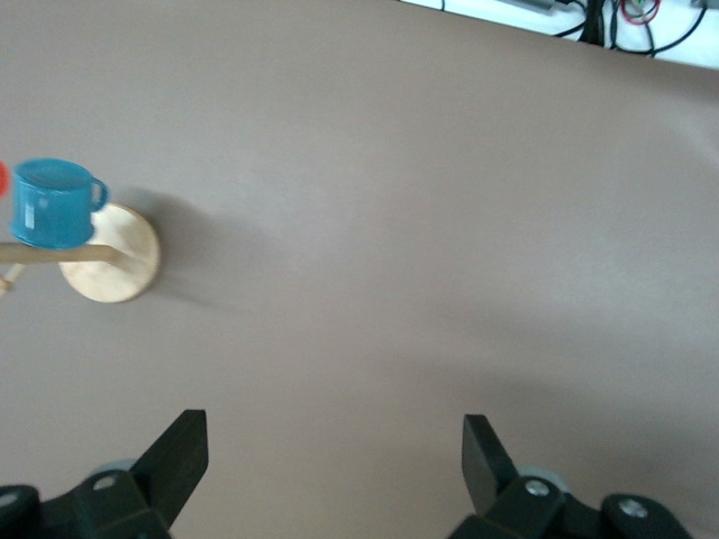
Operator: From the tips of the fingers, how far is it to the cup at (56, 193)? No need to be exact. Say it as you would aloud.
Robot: Forty centimetres.
